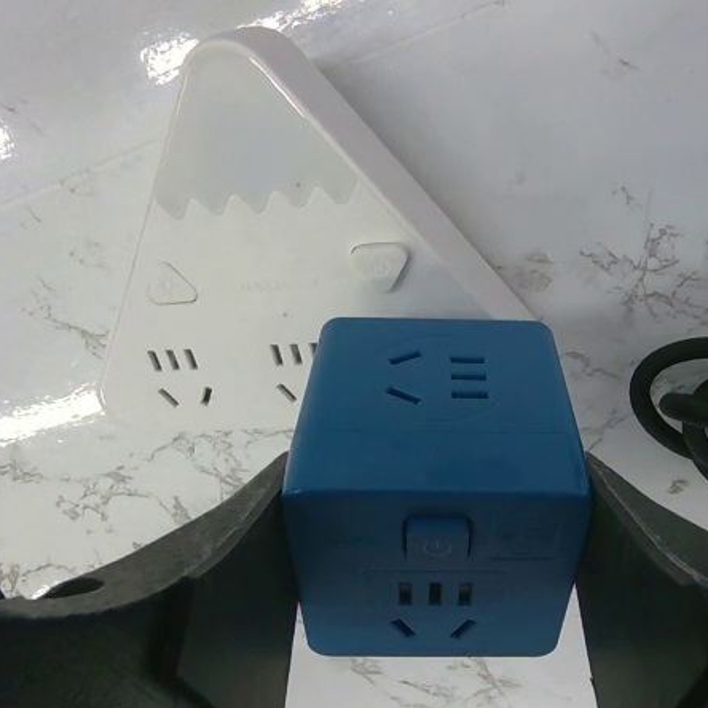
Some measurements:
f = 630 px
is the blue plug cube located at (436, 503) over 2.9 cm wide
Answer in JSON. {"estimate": true}
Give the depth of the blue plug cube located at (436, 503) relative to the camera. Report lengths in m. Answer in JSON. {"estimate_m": 0.117}
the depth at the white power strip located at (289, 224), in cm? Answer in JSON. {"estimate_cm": 17.0}
